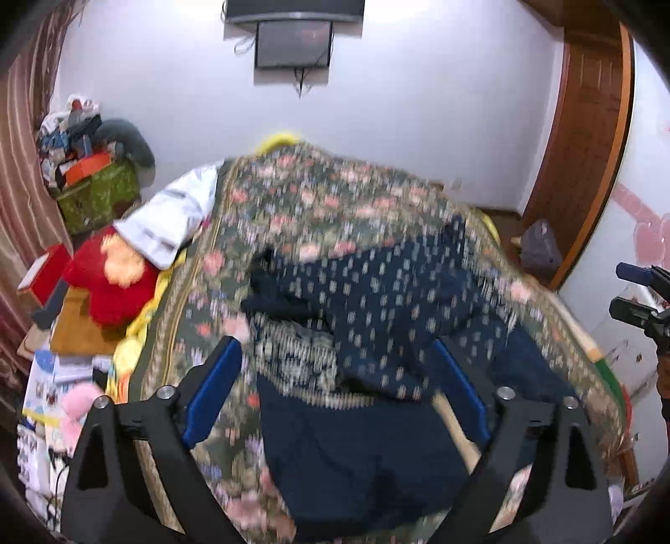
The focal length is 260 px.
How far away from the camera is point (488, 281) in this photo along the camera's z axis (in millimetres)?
428

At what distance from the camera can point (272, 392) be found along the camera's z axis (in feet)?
0.984

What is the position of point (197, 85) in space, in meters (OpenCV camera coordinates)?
(-0.787, -1.047, 1.022)

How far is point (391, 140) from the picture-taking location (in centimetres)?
149.8

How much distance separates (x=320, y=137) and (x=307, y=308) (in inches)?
52.86

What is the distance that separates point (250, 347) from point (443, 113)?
69.91 inches

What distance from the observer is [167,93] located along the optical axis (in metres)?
0.986

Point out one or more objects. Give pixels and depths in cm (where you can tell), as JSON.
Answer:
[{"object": "red plush toy", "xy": [109, 276]}, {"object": "navy garment", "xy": [377, 301], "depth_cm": 38.4}, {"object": "white cloth", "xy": [172, 218], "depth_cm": 54.7}, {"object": "floral bedspread", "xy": [314, 201], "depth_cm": 69.5}, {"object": "wooden door", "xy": [586, 147]}, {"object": "green box", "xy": [99, 197]}]

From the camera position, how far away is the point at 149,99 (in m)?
0.966

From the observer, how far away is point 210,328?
33.7 centimetres

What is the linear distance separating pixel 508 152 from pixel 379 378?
224.0cm

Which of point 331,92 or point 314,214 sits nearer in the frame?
point 314,214

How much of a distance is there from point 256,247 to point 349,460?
422mm

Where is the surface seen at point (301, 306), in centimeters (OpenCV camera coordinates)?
(-5.2, 5.6, 39.1)

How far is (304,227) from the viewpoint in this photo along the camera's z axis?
560 mm

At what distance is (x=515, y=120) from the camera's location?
1.419 metres

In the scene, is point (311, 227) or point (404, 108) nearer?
point (311, 227)

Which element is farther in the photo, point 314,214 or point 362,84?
point 362,84
